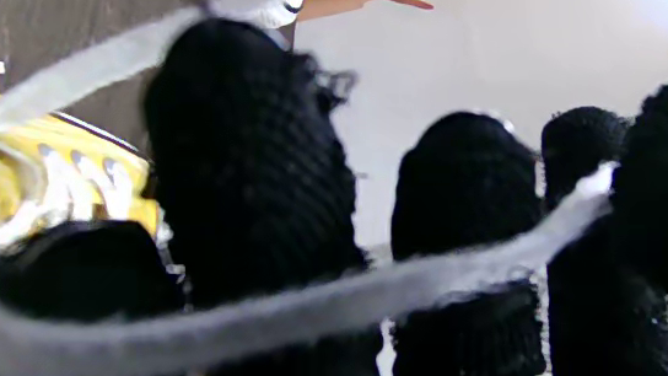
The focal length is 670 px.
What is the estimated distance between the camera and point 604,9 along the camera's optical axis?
0.538 m

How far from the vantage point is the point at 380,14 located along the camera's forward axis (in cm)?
61.3

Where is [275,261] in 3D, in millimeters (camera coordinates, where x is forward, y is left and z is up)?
(74, 6, -8)

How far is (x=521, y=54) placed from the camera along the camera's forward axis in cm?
54.7

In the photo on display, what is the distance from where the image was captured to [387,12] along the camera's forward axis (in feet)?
2.002

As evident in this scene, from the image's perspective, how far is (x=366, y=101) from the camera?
0.577 metres

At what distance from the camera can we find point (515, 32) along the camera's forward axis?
55.8 cm

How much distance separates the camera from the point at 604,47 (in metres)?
0.523

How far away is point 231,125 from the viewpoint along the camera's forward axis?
74mm

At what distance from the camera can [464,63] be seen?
1.847 feet

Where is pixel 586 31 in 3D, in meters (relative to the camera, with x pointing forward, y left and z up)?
(0.535, -0.211, 0.130)
